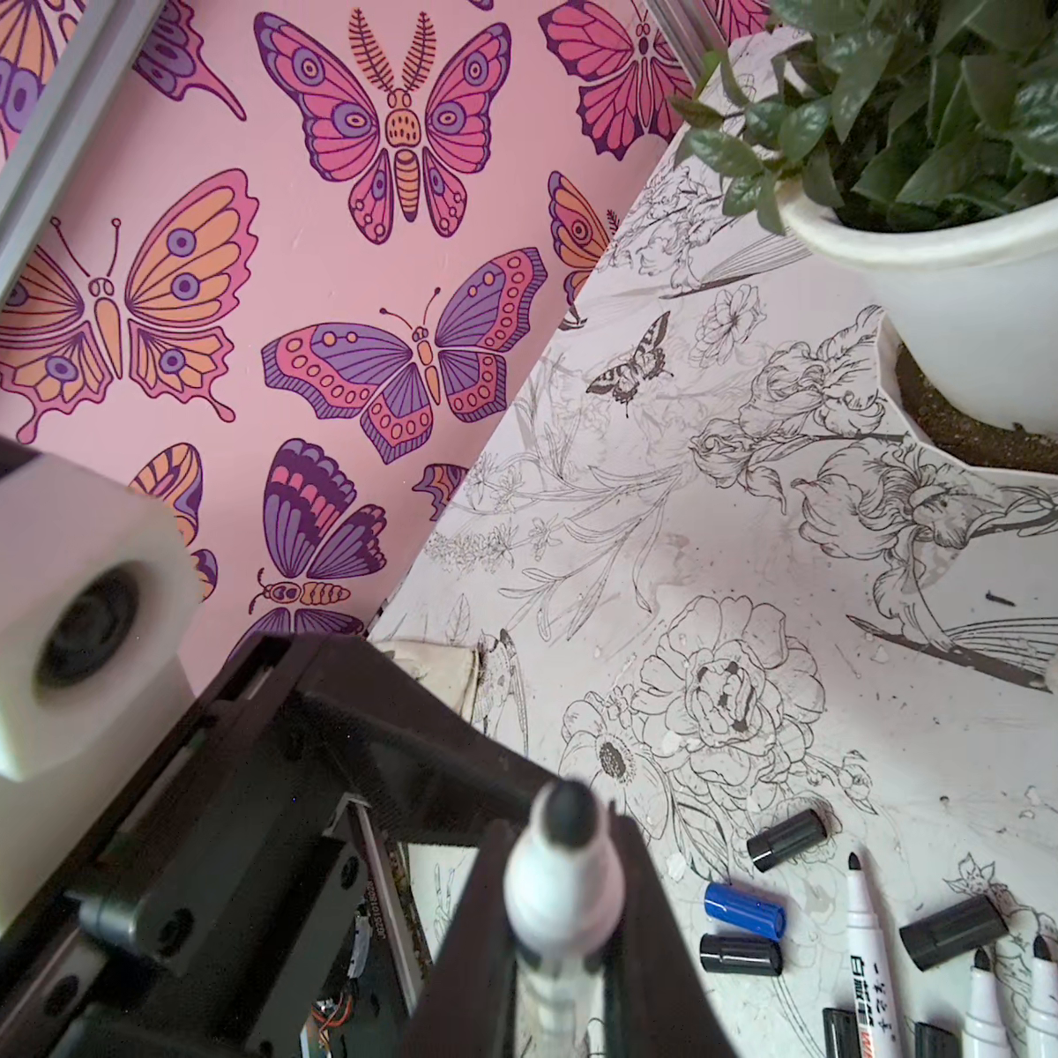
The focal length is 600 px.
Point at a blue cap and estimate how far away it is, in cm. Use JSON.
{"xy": [740, 909], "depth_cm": 26.9}
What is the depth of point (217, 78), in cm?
45.8
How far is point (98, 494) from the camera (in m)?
0.085
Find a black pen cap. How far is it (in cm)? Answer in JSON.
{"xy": [963, 927], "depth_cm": 21.6}
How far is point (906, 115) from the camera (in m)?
0.180
